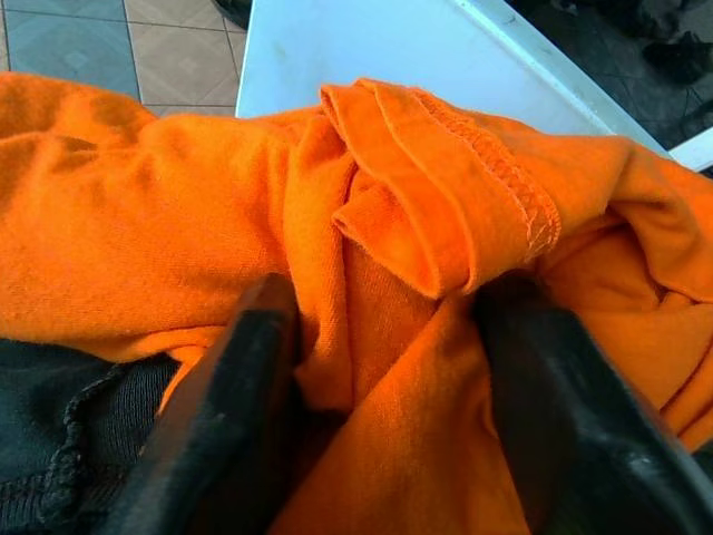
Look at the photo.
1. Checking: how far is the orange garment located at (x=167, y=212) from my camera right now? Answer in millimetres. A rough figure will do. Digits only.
101
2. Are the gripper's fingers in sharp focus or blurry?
Blurry
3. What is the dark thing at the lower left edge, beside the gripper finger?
Dark fabric with a cord
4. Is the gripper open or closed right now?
Open, with fingers apart
